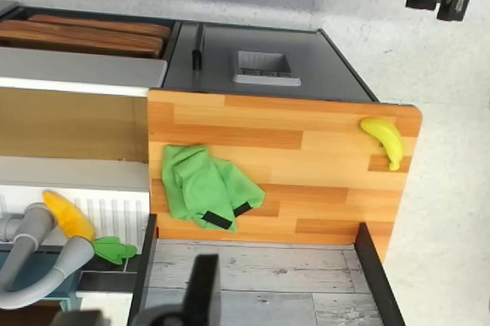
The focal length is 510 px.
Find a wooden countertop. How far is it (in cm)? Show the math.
Pixel: (330, 145)
Edge pixels: (149, 166), (406, 182)
Size in the image = sqrt((406 - 149)^2 + (182 - 166)^2) = 257 px
Real size: about 38.2 cm
Depth = focal length * real size / size in the image = 510 * 38.2 / 257 = 75.8 cm
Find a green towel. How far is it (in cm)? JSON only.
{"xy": [206, 186], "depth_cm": 70.7}
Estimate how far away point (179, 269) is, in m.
0.739
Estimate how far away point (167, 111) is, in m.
0.697
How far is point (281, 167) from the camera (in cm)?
74.5
